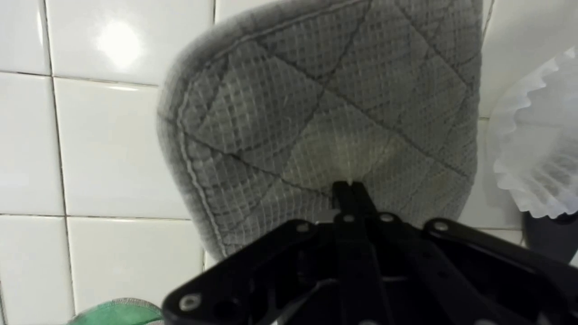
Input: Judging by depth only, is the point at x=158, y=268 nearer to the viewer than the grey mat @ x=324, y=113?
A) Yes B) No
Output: B)
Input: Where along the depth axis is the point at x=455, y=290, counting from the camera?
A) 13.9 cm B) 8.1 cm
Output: B)
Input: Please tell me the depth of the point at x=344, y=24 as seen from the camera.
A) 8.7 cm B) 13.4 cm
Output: B)
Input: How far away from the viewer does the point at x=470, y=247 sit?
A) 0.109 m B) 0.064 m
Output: A)
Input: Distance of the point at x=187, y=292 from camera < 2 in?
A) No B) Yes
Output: A)
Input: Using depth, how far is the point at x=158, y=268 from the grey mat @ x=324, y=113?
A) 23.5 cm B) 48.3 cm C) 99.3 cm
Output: A)
